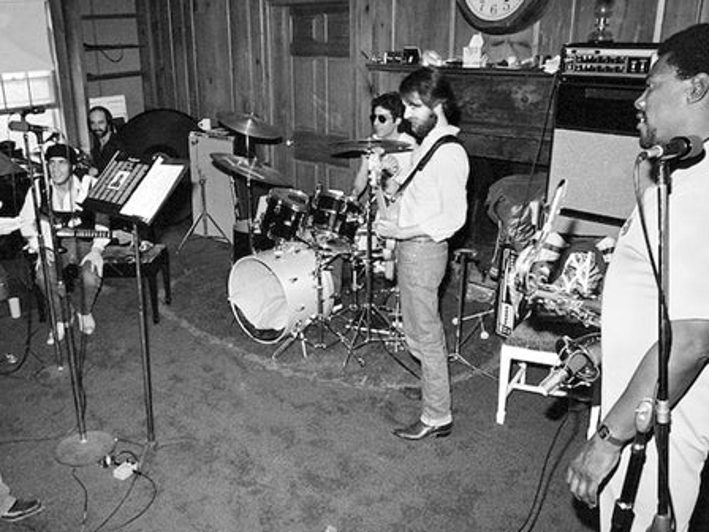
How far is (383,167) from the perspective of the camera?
3944mm

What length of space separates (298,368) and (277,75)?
12.2 ft

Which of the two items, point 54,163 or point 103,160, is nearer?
point 54,163

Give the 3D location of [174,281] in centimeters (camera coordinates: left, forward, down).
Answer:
(170, 601, 14)

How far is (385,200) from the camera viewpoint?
396 centimetres

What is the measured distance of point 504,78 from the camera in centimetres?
497

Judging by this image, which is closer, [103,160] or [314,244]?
[314,244]

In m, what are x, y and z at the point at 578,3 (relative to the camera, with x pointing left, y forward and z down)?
(-1.50, 4.83, -1.78)

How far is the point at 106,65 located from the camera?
798 centimetres

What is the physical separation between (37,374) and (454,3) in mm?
4213

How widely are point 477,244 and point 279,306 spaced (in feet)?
6.32

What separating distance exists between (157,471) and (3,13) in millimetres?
6237

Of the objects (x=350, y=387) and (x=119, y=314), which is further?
(x=119, y=314)

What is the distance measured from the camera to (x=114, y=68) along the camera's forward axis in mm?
8073

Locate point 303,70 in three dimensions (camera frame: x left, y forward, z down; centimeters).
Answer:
(54, 669, -196)

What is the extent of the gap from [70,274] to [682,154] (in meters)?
4.22

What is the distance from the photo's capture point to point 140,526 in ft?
9.53

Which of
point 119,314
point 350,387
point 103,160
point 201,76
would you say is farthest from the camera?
point 201,76

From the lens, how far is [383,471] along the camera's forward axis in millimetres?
3416

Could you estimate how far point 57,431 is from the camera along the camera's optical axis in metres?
3.62

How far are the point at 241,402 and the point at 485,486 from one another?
1526 millimetres

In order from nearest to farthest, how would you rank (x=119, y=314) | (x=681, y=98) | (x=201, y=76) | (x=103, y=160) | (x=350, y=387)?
1. (x=681, y=98)
2. (x=350, y=387)
3. (x=119, y=314)
4. (x=103, y=160)
5. (x=201, y=76)

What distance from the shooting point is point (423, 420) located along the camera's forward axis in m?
3.68
